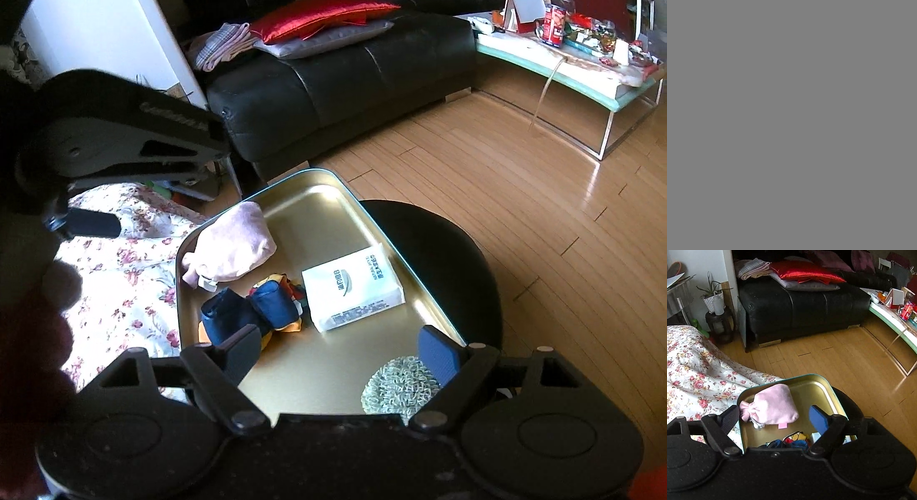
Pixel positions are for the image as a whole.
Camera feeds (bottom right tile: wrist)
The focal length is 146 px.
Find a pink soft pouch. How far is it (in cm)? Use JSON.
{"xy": [774, 408], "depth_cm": 24.6}
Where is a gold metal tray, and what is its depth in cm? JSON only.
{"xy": [820, 387], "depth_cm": 31.4}
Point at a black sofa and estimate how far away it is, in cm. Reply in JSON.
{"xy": [803, 305], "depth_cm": 75.9}
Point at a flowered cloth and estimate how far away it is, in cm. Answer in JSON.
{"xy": [667, 371], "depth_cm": 35.1}
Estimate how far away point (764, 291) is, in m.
0.759
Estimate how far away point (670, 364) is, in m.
0.371
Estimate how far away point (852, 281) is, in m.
1.335
